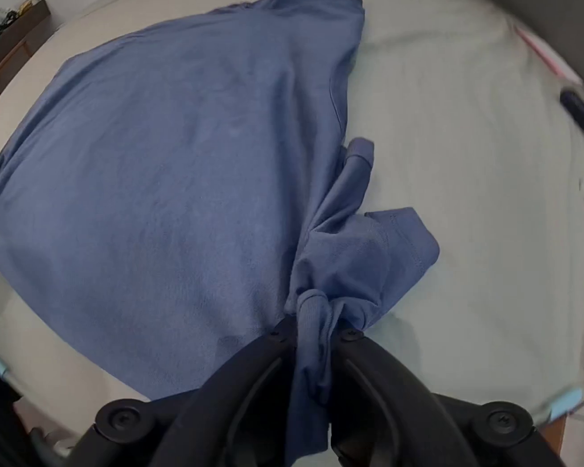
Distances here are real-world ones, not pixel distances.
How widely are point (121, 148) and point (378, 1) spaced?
49.5cm

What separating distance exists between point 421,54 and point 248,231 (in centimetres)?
31.2

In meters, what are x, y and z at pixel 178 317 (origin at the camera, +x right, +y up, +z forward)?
(-0.075, -0.055, 0.151)

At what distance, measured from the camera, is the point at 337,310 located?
0.107 meters

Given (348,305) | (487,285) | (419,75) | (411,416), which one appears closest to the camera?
(411,416)

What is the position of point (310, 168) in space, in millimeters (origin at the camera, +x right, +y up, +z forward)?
(13, 47, 177)

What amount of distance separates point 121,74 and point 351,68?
0.311 meters

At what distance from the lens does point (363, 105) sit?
20.9cm

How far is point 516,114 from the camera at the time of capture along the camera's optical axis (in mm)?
201

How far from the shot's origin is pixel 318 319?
10.0cm

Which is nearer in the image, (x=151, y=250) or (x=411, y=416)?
(x=411, y=416)

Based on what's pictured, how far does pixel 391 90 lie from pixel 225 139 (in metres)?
0.171

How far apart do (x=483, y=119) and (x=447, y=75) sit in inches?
3.04

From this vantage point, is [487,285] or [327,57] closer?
[487,285]

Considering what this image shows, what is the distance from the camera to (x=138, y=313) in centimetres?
15.5

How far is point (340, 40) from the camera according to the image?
0.238m

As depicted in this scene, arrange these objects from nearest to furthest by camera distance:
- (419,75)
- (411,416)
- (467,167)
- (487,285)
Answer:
(411,416)
(487,285)
(467,167)
(419,75)

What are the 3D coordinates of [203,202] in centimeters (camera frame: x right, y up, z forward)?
(-6.5, 2.2, 17.9)

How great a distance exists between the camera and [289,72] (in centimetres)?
21.8

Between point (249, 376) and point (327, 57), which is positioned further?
point (327, 57)

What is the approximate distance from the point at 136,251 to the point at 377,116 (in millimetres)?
232

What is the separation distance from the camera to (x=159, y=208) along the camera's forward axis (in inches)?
7.07

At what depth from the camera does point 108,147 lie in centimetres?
20.9
